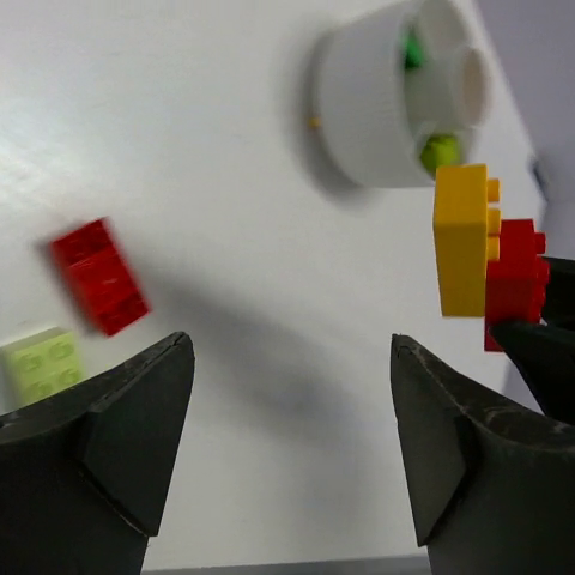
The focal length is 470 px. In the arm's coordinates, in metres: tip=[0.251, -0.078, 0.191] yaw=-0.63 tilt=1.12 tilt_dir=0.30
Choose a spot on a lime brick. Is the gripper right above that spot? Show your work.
Lime brick: pixel (441, 151)
Where the gripper would land: (53, 305)
Gap right in the image ≈ 0.272 m
Gap up in the image ≈ 0.114 m
Image right, in the arm's axes = (cos(yaw), sin(yaw)) = (cos(-0.63), sin(-0.63)) = (0.808, -0.589)
Image up, in the arm's axes = (-sin(yaw), cos(yaw)) = (0.589, 0.808)
Move = gap right × image right + gap up × image up = 0.272 × (0.808, -0.589) + 0.114 × (0.589, 0.808) = (0.287, -0.068) m
Target = tip + move = (0.251, -0.078) + (0.287, -0.068) = (0.538, -0.146) m
Length of the move = √(0.287² + (-0.068)²) = 0.295 m
Lined up (within 0.02 m)? 0.295 ≥ 0.02, so no
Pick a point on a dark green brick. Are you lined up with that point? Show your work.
Dark green brick: pixel (413, 50)
Where the gripper would land: (53, 305)
Gap right in the image ≈ 0.218 m
Gap up in the image ≈ 0.178 m
Image right, in the arm's axes = (cos(yaw), sin(yaw)) = (cos(-0.63), sin(-0.63)) = (0.808, -0.589)
Image up, in the arm's axes = (-sin(yaw), cos(yaw)) = (0.589, 0.808)
Move = gap right × image right + gap up × image up = 0.218 × (0.808, -0.589) + 0.178 × (0.589, 0.808) = (0.281, 0.015) m
Target = tip + move = (0.251, -0.078) + (0.281, 0.015) = (0.532, -0.063) m
Length of the move = √(0.281² + 0.015²) = 0.281 m
Lined up (within 0.02 m)? 0.281 ≥ 0.02, so no
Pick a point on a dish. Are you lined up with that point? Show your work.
Dish: pixel (367, 110)
Where the gripper would land: (53, 305)
Gap right in the image ≈ 0.193 m
Gap up in the image ≈ 0.134 m
Image right, in the arm's axes = (cos(yaw), sin(yaw)) = (cos(-0.63), sin(-0.63)) = (0.808, -0.589)
Image up, in the arm's axes = (-sin(yaw), cos(yaw)) = (0.589, 0.808)
Move = gap right × image right + gap up × image up = 0.193 × (0.808, -0.589) + 0.134 × (0.589, 0.808) = (0.235, -0.005) m
Target = tip + move = (0.251, -0.078) + (0.235, -0.005) = (0.486, -0.083) m
Length of the move = √(0.235² + (-0.005)²) = 0.235 m
Lined up (within 0.02 m)? 0.235 ≥ 0.02, so no
